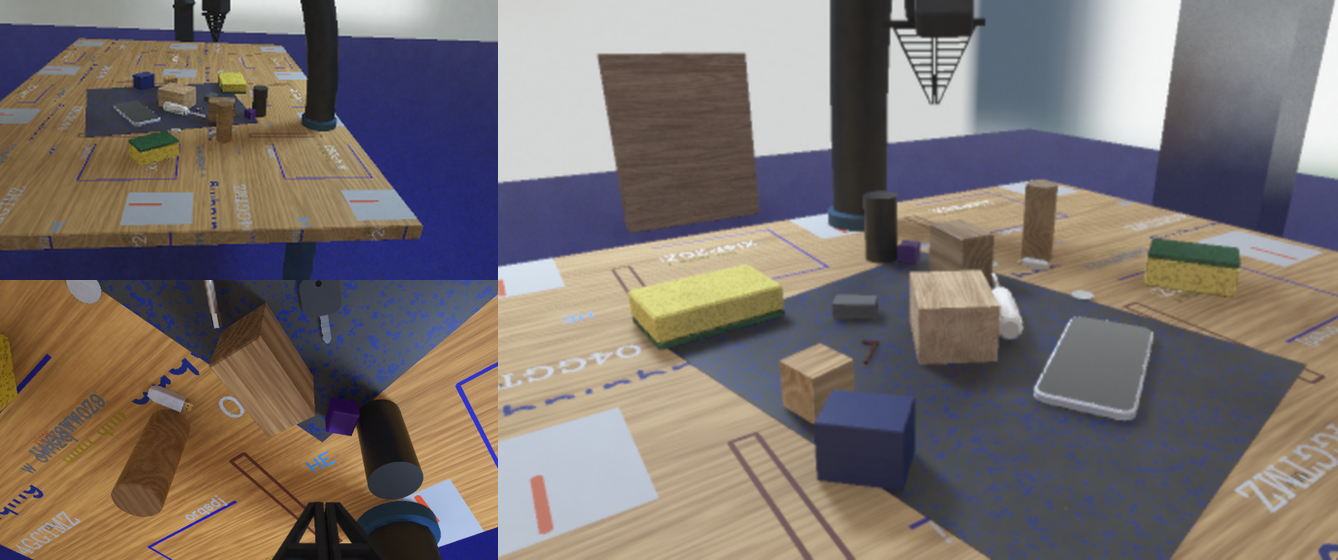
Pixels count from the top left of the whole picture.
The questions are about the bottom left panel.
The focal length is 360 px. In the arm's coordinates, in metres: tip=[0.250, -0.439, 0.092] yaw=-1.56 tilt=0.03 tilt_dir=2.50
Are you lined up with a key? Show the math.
Key: at (321, 298)
Spot straight below the gripper: (310, 295)
Gap right in the image ≈ 0.007 m
Gap up in the image ≈ -0.002 m
Image right, in the arm's axes = (cos(yaw), sin(yaw)) = (cos(-1.56), sin(-1.56)) = (0.011, -1.000)
Image up, in the arm's axes = (-sin(yaw), cos(yaw)) = (1.000, 0.011)
Move = gap right * image right + gap up * image up = 0.007 * (0.011, -1.000) + (-0.002) * (1.000, 0.011) = (-0.002, -0.007) m
Goal = tip + move = (0.250, -0.439) + (-0.002, -0.007) = (0.248, -0.446) m
Length of the move = sqrt((-0.002)^2 + (-0.007)^2) = 0.007 m
Lined up (within 0.02 m)? 0.007 < 0.02, so yes
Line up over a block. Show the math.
Block: at (264, 372)
Spot straight below the gripper: (310, 295)
Gap right in the image ≈ -0.027 m
Gap up in the image ≈ -0.029 m
Image right, in the arm's axes = (cos(yaw), sin(yaw)) = (cos(-1.56), sin(-1.56)) = (0.011, -1.000)
Image up, in the arm's axes = (-sin(yaw), cos(yaw)) = (1.000, 0.011)
Move = gap right * image right + gap up * image up = -0.027 * (0.011, -1.000) + (-0.029) * (1.000, 0.011) = (-0.029, 0.027) m
Goal = tip + move = (0.250, -0.439) + (-0.029, 0.027) = (0.221, -0.412) m
Length of the move = sqrt((-0.029)^2 + 0.027^2) = 0.040 m
Lined up to begin with (within 0.02 m)? 0.040 >= 0.02, so no
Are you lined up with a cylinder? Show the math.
Cylinder: at (387, 450)
Spot straight below the gripper: (310, 295)
Gap right in the image ≈ 0.056 m
Gap up in the image ≈ -0.083 m
Image right, in the arm's axes = (cos(yaw), sin(yaw)) = (cos(-1.56), sin(-1.56)) = (0.011, -1.000)
Image up, in the arm's axes = (-sin(yaw), cos(yaw)) = (1.000, 0.011)
Move = gap right * image right + gap up * image up = 0.056 * (0.011, -1.000) + (-0.083) * (1.000, 0.011) = (-0.082, -0.057) m
Goal = tip + move = (0.250, -0.439) + (-0.082, -0.057) = (0.168, -0.496) m
Length of the move = sqrt((-0.082)^2 + (-0.057)^2) = 0.100 m
Lined up (within 0.02 m)? 0.100 >= 0.02, so no
